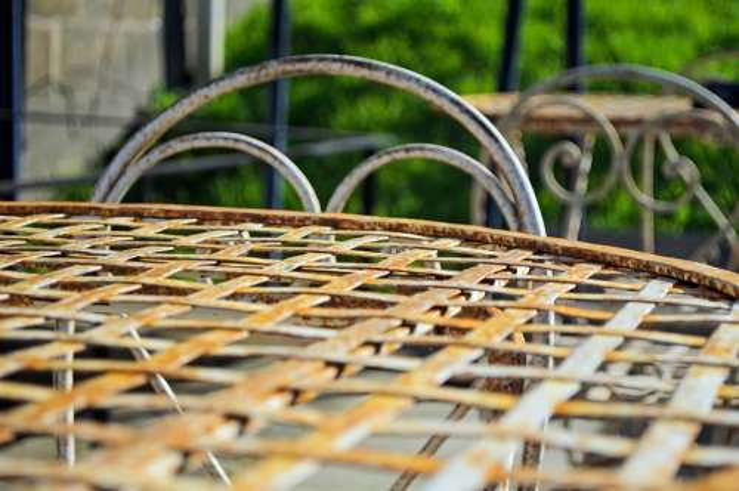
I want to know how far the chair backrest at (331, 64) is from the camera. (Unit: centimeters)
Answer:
~220.0 cm
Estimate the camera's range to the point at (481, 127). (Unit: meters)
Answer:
~2.156 m
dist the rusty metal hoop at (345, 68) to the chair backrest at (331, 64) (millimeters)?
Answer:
~18 mm
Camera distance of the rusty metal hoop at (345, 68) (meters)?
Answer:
~2.188 m
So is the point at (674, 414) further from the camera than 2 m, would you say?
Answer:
no
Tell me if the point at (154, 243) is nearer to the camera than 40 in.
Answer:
no
